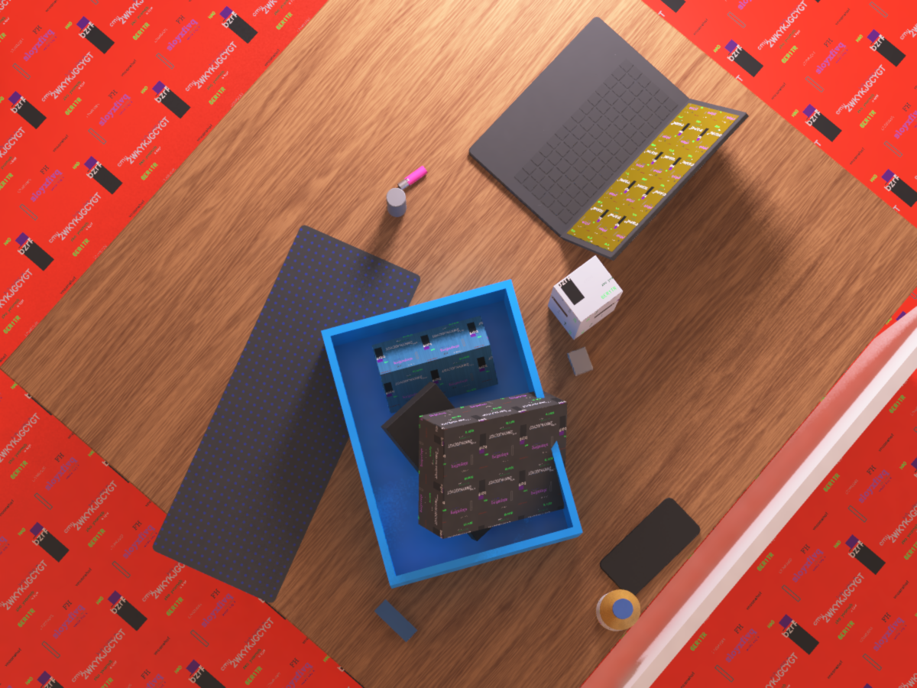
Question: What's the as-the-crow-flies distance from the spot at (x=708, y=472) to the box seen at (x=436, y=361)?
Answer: About 47 centimetres.

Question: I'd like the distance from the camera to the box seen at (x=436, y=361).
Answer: About 352 centimetres.

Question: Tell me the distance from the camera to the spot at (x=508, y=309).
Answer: About 359 centimetres.

